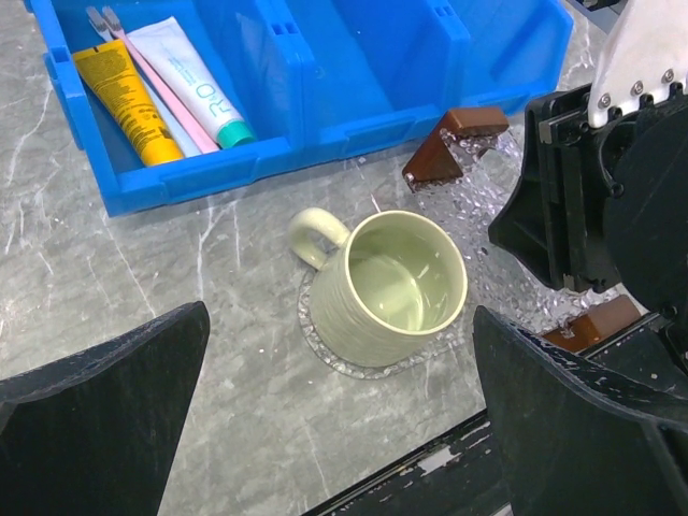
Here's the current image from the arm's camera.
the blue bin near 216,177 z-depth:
35.9 centimetres.
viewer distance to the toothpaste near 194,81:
40.0 centimetres.
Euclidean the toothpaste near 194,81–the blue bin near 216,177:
10.4 centimetres.
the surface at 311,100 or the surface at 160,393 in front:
The surface at 160,393.
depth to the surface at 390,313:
39.3 centimetres.
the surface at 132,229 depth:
36.6 centimetres.
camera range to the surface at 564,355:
9.9 centimetres.
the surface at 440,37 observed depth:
40.0 centimetres.
